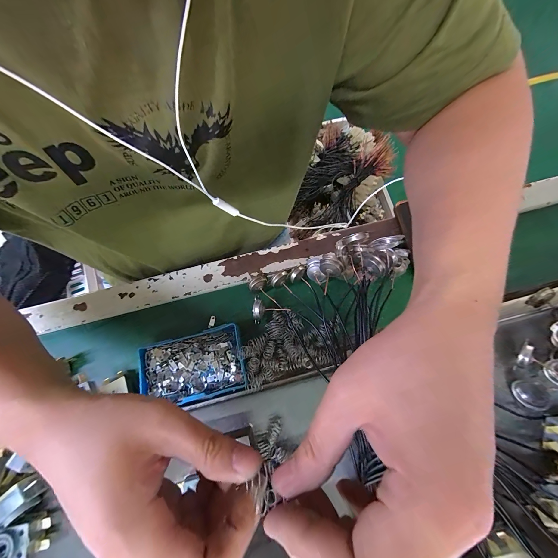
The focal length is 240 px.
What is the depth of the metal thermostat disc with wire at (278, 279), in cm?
30.3
